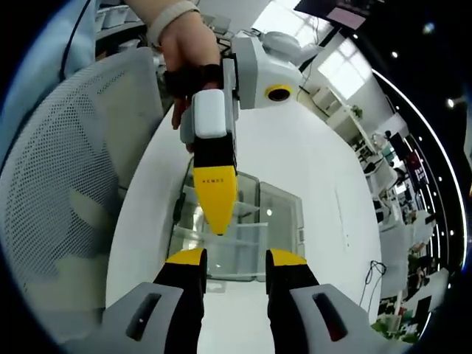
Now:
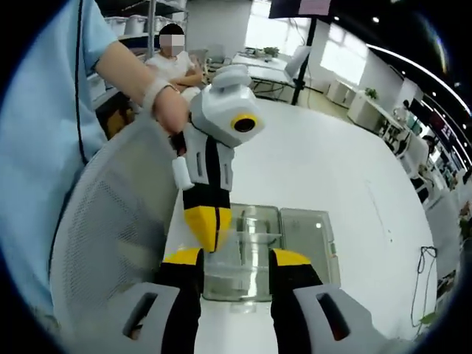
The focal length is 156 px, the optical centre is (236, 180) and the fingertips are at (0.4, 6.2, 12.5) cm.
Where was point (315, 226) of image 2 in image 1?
[287, 209]
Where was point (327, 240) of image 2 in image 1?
[296, 226]
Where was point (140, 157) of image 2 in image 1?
[122, 91]
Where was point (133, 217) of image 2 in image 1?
[94, 158]
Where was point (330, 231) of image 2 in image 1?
[300, 218]
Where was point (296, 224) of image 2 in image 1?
[272, 202]
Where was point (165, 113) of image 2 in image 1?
[187, 38]
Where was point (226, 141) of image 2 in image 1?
[243, 101]
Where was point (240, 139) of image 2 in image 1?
[255, 104]
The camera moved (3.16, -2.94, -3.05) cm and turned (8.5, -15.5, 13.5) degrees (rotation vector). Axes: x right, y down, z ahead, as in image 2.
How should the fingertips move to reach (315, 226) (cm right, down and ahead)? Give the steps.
Match in image 1: (287, 209)
Lens distortion: too large to triangulate
Estimated depth ≈ 26.6 cm
Right of the camera ≈ 15.2 cm
Down from the camera ≈ 9.0 cm
From the fingertips = (right, down, depth) - fingertips = (15.2, 9.0, 26.6) - (0.4, 6.2, 12.5) = (14.8, 2.8, 14.1) cm
Between the fingers? no
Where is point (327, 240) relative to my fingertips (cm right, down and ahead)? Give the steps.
Match in image 1: (296, 226)
Lens distortion: too large to triangulate
Estimated depth ≈ 24.7 cm
Right of the camera ≈ 17.3 cm
Down from the camera ≈ 11.5 cm
From the fingertips = (right, down, depth) - fingertips = (17.3, 11.5, 24.7) - (0.4, 6.2, 12.5) = (16.9, 5.3, 12.2) cm
Between the fingers? no
